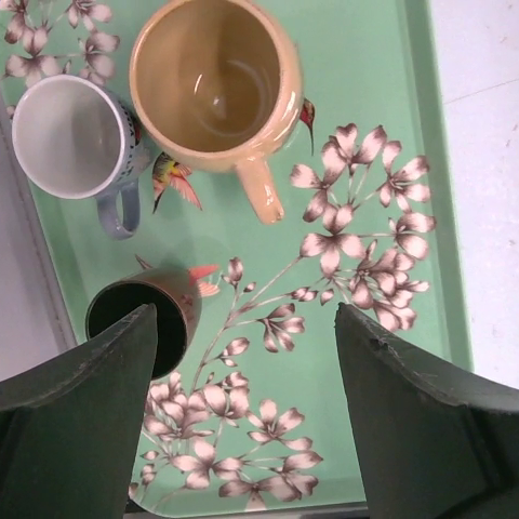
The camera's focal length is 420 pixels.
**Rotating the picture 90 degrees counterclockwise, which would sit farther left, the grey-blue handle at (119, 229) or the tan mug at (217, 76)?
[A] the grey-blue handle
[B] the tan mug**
B

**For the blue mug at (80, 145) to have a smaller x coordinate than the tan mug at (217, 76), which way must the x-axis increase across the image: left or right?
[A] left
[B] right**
B

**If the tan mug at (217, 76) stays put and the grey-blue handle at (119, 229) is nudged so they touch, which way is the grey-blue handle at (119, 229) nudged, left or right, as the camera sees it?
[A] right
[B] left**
A

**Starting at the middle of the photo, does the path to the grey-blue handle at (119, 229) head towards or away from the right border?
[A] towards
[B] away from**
B

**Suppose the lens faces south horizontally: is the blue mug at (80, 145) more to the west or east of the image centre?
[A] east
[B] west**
A

